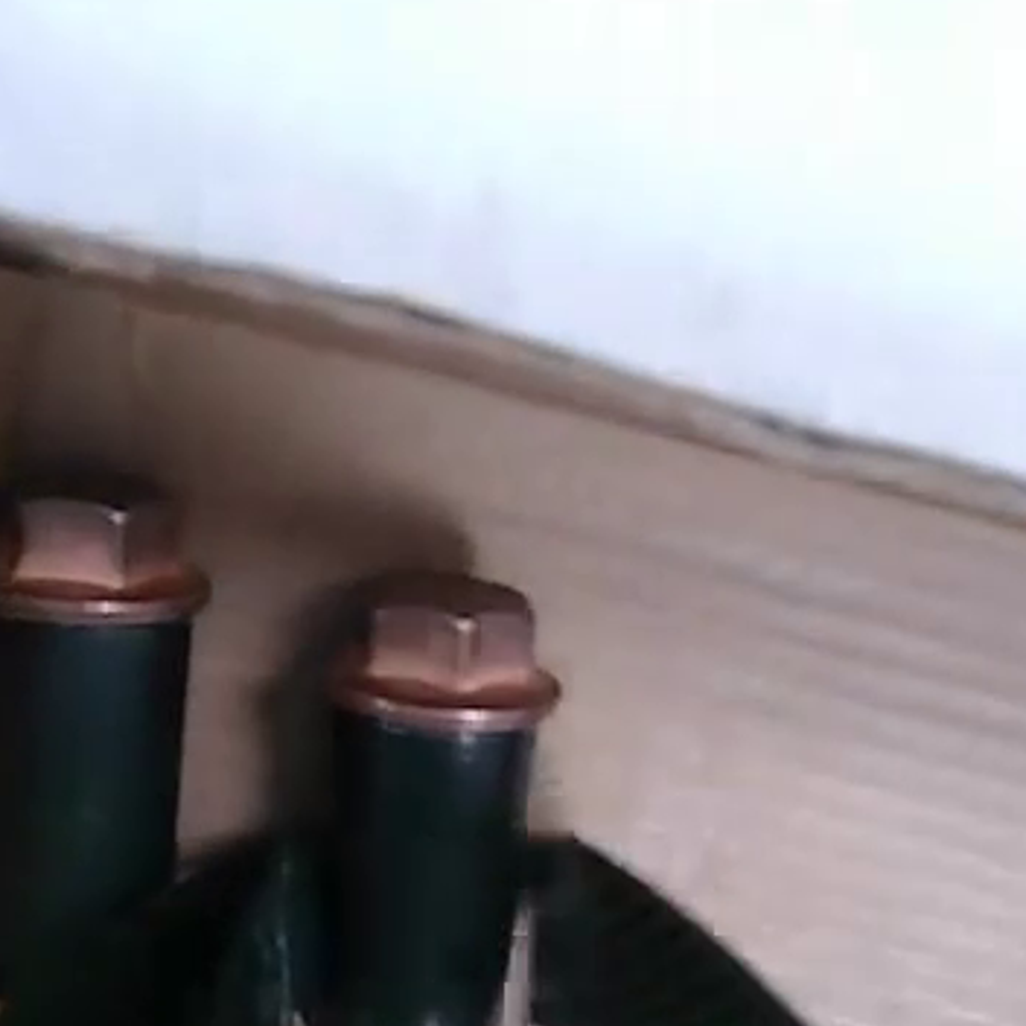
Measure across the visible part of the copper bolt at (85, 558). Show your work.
Physical span ≈ 1.1 cm
Opposite edges: (85, 485), (85, 622)
Span in pixels = 622 − 485 = 137 px
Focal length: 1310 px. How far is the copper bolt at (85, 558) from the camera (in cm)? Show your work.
Distance = focal length × physical span / span in pixels = 1310 × 1.1 / 137 = 10.5 cm
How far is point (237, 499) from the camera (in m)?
0.117
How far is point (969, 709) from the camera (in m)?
0.123
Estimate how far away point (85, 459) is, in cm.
11.6
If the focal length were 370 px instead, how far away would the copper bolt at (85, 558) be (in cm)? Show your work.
Distance = focal length × physical span / span in pixels = 370 × 1.1 / 137 = 3.0 cm
